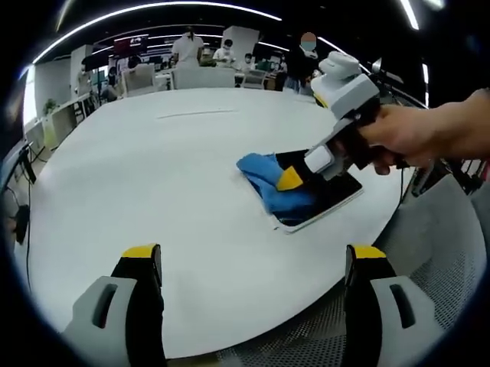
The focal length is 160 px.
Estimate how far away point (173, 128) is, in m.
0.426
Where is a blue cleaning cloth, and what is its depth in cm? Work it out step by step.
Location: (262, 171)
Edge pixels: (245, 156), (296, 210)
Apparent size = sqrt((296 - 245)**2 + (210 - 156)**2) = 74 px
Real size ~ 11.3 cm
Depth = focal length * real size / apparent size = 160 * 11.3 / 74 = 24.4 cm
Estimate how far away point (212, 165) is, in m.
0.301
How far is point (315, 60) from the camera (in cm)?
118.7
